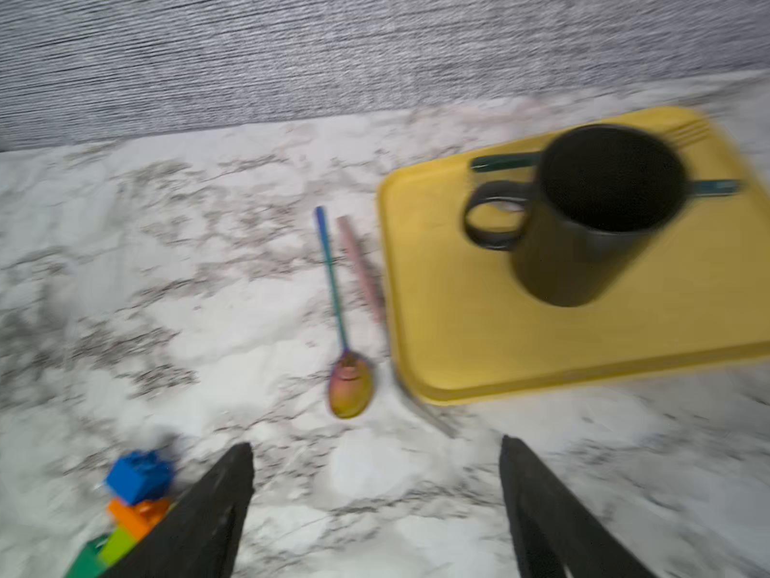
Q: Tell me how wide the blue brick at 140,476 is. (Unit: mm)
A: 44
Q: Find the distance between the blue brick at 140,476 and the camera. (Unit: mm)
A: 241
